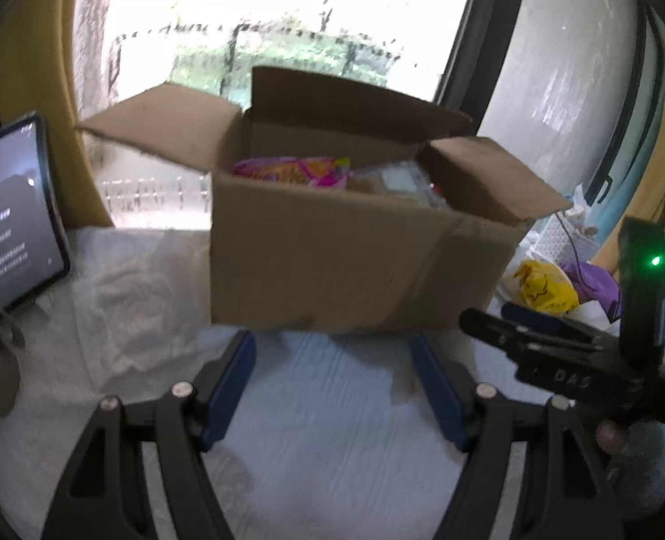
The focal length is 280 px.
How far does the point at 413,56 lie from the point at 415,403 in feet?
1.489

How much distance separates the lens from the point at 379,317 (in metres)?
0.222

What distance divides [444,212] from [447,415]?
14.3 centimetres

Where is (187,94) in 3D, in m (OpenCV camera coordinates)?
(-0.162, -0.196, 0.228)

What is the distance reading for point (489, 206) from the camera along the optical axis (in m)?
0.263

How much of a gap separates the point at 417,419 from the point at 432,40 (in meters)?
0.498

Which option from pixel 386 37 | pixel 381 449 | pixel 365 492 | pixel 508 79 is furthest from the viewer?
pixel 508 79

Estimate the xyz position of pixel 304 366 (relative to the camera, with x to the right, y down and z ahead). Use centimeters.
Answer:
(-2.2, 7.7, 21.0)

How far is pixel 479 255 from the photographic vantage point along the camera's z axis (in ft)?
0.686

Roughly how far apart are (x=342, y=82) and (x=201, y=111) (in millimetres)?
142

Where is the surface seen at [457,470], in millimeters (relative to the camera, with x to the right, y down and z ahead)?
(101, 163, 160)

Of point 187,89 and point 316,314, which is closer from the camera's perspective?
point 316,314

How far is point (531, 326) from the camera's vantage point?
0.191 meters

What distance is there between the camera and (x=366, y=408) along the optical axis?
193 mm

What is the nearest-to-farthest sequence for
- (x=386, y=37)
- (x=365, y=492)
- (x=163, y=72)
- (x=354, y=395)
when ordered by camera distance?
1. (x=365, y=492)
2. (x=354, y=395)
3. (x=163, y=72)
4. (x=386, y=37)

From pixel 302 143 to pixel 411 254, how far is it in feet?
0.795

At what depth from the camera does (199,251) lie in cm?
26.3

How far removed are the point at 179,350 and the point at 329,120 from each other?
31.1 centimetres

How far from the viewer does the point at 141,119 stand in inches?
5.55

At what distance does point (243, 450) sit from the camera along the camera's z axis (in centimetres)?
14.8

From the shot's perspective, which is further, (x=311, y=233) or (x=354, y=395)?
(x=354, y=395)

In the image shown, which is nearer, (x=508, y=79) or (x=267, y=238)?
(x=267, y=238)

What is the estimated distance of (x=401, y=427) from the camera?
186 mm
